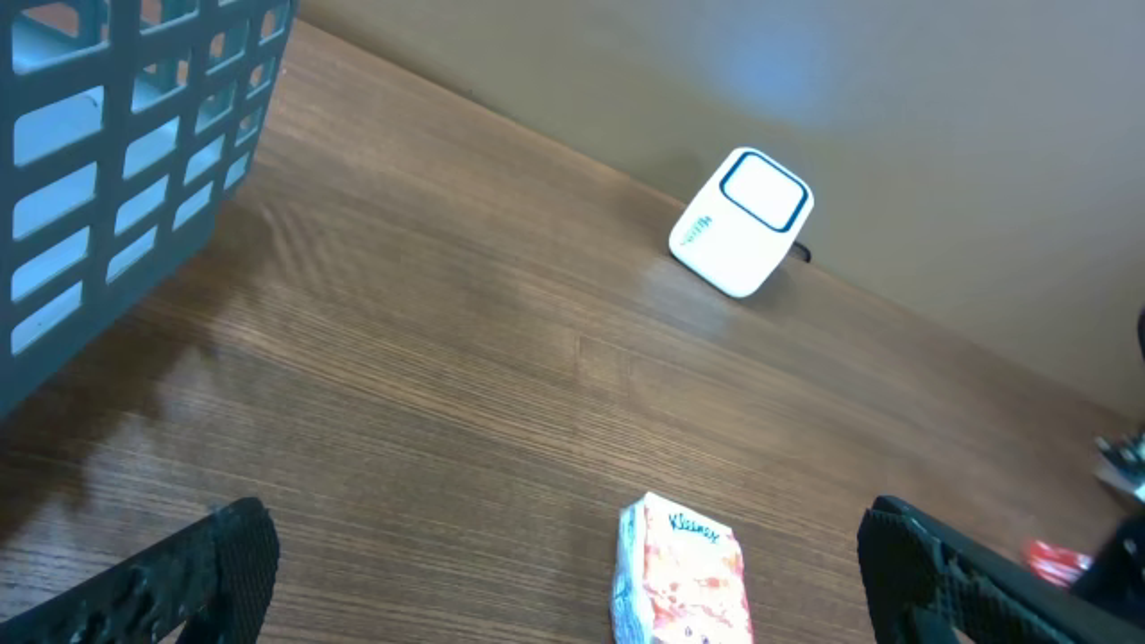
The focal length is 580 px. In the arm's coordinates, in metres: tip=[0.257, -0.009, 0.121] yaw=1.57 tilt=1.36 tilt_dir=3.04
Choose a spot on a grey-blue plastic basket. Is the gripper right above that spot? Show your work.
Grey-blue plastic basket: at (90, 242)
Where the gripper would land: below the image
Error right in the image ≈ -0.126 m
Error up in the image ≈ 0.092 m
Image right, in the arm's axes = (cos(yaw), sin(yaw)) = (cos(1.57), sin(1.57)) = (0.001, 1.000)
Image up, in the arm's axes = (-sin(yaw), cos(yaw)) = (-1.000, 0.001)
Move = error right · image right + error up · image up = -0.126 · (0.001, 1.000) + 0.092 · (-1.000, 0.001) = (-0.092, -0.126) m
Goal = tip + move = (0.257, -0.009) + (-0.092, -0.126) = (0.165, -0.135) m
Length of the move = √((-0.092)² + (-0.126)²) = 0.156 m
Lined up (within 0.02 m)? 0.156 ≥ 0.02, so no
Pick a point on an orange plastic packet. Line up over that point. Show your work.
Orange plastic packet: at (677, 584)
Where the gripper would land: below the image
Error right in the image ≈ 0.104 m
Error up in the image ≈ 0.064 m
Image right, in the arm's axes = (cos(yaw), sin(yaw)) = (cos(1.57), sin(1.57)) = (0.001, 1.000)
Image up, in the arm's axes = (-sin(yaw), cos(yaw)) = (-1.000, 0.001)
Move = error right · image right + error up · image up = 0.104 · (0.001, 1.000) + 0.064 · (-1.000, 0.001) = (-0.064, 0.104) m
Goal = tip + move = (0.257, -0.009) + (-0.064, 0.104) = (0.193, 0.095) m
Length of the move = √((-0.064)² + 0.104²) = 0.122 m
Lined up already (within 0.02 m)? 0.122 ≥ 0.02, so no
